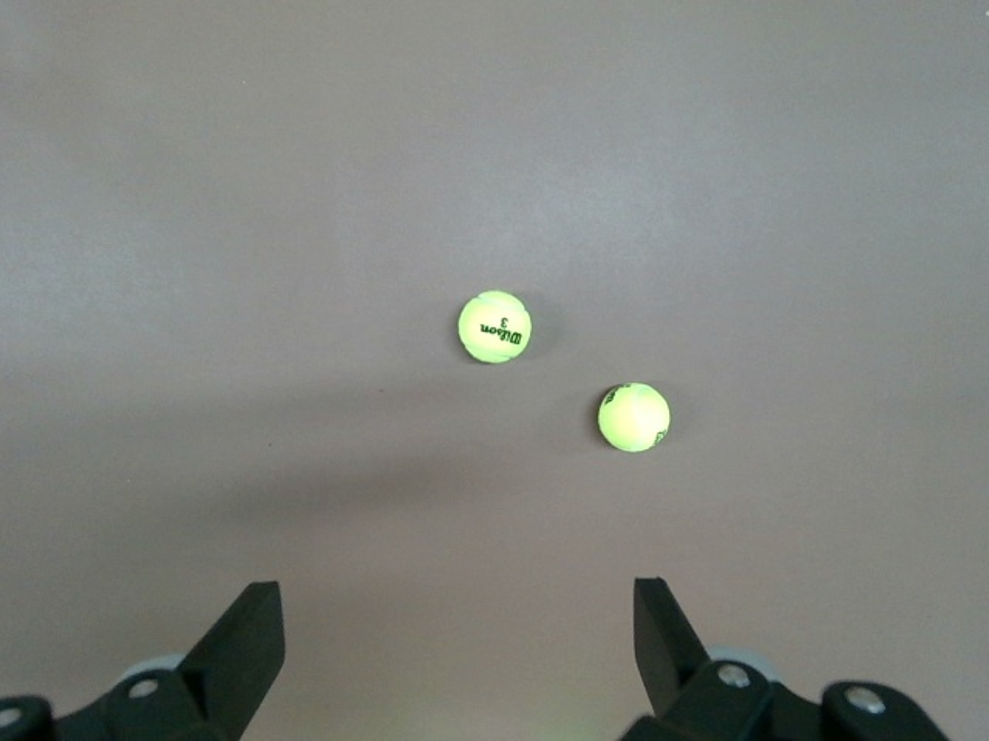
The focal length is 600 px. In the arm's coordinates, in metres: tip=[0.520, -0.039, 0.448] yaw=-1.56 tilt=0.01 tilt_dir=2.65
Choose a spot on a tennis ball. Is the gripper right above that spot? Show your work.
Tennis ball: pixel (496, 324)
Spot straight below the gripper: (486, 374)
Offset right in the picture ≈ 0.012 m
Offset up in the picture ≈ 0.054 m
Picture right, in the arm's axes = (cos(yaw), sin(yaw)) = (cos(-1.56), sin(-1.56)) = (0.011, -1.000)
Picture up, in the arm's axes = (-sin(yaw), cos(yaw)) = (1.000, 0.011)
Move = offset right × picture right + offset up × picture up = 0.012 × (0.011, -1.000) + 0.054 × (1.000, 0.011) = (0.054, -0.011) m
New position = tip + move = (0.520, -0.039) + (0.054, -0.011) = (0.574, -0.050) m
Length of the move = √(0.054² + (-0.011)²) = 0.055 m
Lined up (within 0.02 m)? 0.055 ≥ 0.02, so no
